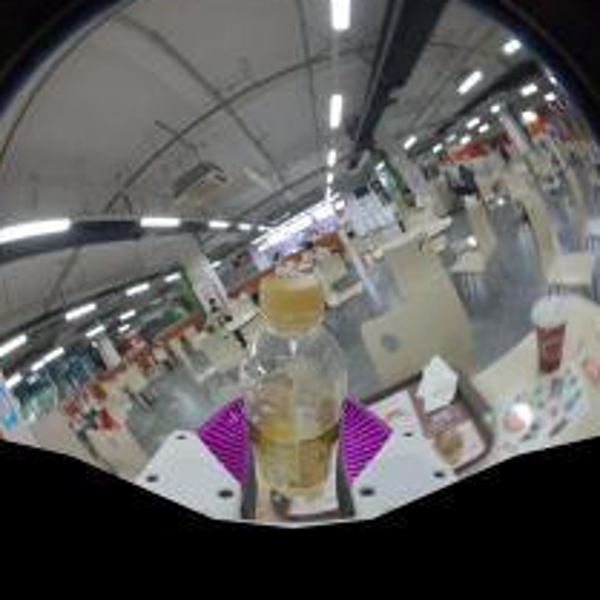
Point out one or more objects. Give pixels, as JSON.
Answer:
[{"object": "red band", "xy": [549, 331]}, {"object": "white table", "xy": [503, 397]}, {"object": "clear plastic bottle", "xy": [294, 383]}]

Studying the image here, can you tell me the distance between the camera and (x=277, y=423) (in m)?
0.10

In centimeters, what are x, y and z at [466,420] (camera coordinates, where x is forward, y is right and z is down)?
(33.3, 30.0, 21.5)

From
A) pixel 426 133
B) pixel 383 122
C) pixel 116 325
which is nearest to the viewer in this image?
pixel 383 122

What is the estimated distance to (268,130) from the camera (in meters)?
3.96

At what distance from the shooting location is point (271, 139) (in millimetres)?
4320

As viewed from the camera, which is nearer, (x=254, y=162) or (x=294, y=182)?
(x=254, y=162)

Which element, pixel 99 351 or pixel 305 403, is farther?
pixel 99 351

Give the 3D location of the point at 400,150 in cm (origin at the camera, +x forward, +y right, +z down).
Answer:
(534.1, 266.5, -391.7)

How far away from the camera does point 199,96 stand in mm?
2338

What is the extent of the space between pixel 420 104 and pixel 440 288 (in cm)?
607.1

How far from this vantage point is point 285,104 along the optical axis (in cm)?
333.3

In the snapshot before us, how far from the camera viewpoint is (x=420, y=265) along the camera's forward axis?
1505 mm

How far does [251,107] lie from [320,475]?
439.8cm

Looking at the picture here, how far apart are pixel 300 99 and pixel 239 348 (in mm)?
4110

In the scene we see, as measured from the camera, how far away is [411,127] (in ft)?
16.61

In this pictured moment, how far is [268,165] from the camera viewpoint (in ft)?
17.85

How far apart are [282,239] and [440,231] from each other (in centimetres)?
586.3
